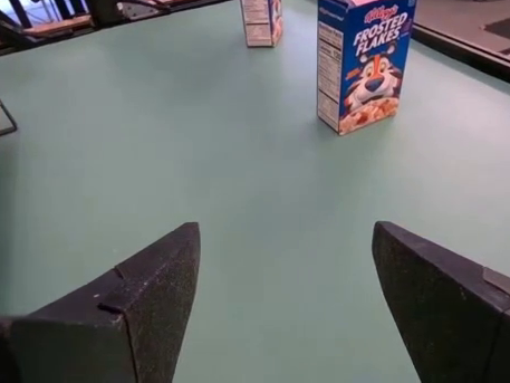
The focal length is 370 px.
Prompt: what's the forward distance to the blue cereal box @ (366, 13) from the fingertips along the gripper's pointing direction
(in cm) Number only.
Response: 23.2

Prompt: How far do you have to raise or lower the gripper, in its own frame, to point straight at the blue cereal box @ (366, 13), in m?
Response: 0.078 up

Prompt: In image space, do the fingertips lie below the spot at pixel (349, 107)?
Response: yes

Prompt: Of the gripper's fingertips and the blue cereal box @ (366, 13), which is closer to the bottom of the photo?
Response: the gripper's fingertips

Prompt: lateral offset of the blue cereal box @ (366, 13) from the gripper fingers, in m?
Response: 0.075 right

